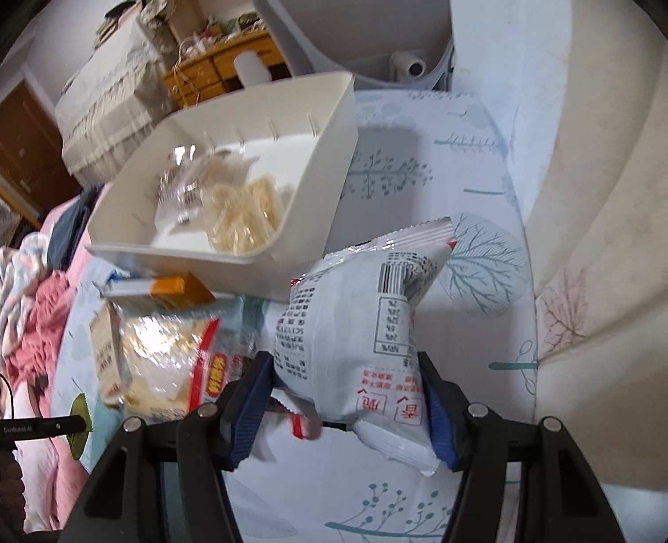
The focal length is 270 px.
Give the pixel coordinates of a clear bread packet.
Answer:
(162, 361)

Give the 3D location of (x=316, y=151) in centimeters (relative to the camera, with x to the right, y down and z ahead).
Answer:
(-1.2, -8.4, 17.9)

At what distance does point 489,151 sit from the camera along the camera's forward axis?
0.268 m

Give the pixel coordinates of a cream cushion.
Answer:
(608,200)

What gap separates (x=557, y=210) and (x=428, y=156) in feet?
0.578

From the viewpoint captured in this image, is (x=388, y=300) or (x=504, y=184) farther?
(x=504, y=184)

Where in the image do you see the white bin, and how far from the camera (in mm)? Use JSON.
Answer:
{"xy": [314, 192], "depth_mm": 190}

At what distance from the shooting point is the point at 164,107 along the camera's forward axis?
110.4 centimetres

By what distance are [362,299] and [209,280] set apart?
0.524 feet

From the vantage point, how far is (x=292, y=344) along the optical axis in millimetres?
96

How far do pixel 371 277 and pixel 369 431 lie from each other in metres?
0.057

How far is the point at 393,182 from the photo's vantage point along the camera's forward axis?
0.885ft

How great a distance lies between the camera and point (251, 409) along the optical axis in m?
0.079

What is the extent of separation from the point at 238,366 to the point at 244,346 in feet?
0.057

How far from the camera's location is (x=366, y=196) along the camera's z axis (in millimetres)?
269

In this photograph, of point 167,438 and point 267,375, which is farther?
point 267,375

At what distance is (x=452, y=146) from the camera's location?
11.08 inches

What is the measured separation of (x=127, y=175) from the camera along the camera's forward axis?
0.294 metres

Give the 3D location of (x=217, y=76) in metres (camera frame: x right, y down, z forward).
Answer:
(-0.551, -0.924, 0.955)

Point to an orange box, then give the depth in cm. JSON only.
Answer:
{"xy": [176, 290], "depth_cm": 20.1}

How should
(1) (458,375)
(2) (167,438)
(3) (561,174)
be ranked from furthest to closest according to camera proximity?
(1) (458,375) > (3) (561,174) > (2) (167,438)
